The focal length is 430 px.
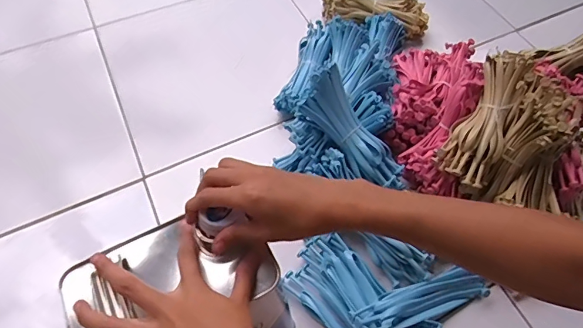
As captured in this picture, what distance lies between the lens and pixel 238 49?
2.741 ft

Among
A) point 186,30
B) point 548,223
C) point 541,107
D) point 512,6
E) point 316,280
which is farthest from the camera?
point 512,6

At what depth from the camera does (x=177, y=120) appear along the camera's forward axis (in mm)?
922

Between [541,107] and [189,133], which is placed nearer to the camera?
[541,107]

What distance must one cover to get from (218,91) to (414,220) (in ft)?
2.06

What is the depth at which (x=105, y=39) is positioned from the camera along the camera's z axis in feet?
2.81

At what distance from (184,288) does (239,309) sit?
0.05 m

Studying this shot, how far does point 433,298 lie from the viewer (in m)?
0.56

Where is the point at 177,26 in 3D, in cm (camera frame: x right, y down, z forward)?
(-21.1, -26.0, 83.5)

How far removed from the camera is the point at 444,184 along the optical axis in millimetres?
595

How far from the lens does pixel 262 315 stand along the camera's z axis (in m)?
0.47

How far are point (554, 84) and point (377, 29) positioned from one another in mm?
359

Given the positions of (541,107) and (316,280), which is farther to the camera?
(316,280)

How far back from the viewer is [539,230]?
1.014 feet

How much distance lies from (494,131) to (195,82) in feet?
1.91

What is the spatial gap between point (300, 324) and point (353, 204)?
0.30m

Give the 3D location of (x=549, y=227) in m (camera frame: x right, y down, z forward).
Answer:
(0.193, 0.048, 0.308)

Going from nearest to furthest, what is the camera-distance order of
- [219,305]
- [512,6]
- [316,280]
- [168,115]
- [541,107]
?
[219,305]
[541,107]
[316,280]
[168,115]
[512,6]

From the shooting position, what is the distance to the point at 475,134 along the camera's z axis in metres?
0.55

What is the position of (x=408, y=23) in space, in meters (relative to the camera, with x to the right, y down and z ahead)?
(0.230, -0.275, 0.810)

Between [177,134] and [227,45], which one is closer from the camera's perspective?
[227,45]

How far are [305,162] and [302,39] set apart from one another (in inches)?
10.99

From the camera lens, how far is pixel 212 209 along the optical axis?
39.0 centimetres
